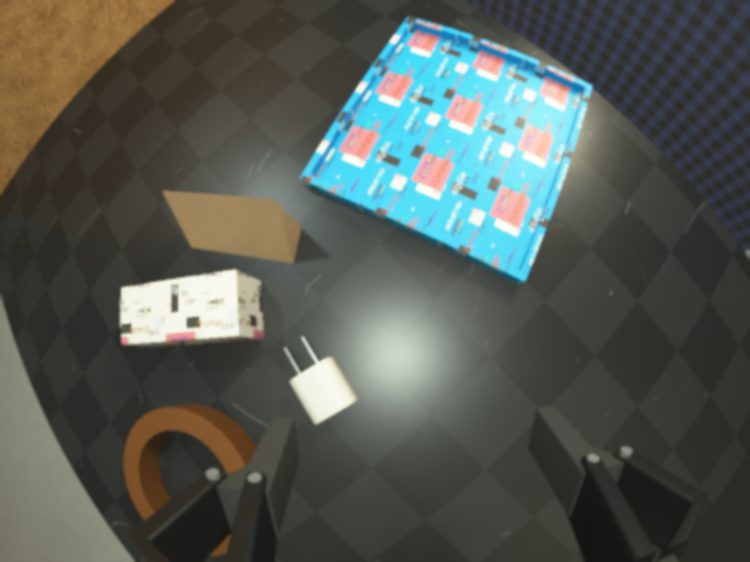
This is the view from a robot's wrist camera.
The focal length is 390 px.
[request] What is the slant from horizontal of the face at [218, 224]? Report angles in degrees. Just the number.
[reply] 64
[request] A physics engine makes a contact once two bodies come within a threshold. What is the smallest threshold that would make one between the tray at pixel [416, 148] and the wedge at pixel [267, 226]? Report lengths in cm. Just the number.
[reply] 2.7
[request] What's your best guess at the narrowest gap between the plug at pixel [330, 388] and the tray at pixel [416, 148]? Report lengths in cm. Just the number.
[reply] 8.7
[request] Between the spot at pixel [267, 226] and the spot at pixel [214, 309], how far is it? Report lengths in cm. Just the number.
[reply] 5.8
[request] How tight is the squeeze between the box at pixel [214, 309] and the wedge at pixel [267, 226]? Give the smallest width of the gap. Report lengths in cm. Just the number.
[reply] 1.5
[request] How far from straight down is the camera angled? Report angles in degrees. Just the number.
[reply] 12
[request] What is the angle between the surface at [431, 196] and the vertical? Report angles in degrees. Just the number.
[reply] 90
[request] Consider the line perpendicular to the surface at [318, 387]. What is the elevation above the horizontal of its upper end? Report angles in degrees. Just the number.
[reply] 90
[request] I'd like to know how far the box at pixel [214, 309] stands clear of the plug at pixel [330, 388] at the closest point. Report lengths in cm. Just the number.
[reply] 1.9
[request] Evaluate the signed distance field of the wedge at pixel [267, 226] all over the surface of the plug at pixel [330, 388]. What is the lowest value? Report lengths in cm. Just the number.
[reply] 4.9
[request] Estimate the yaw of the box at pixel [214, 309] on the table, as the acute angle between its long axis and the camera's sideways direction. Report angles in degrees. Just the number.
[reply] 6
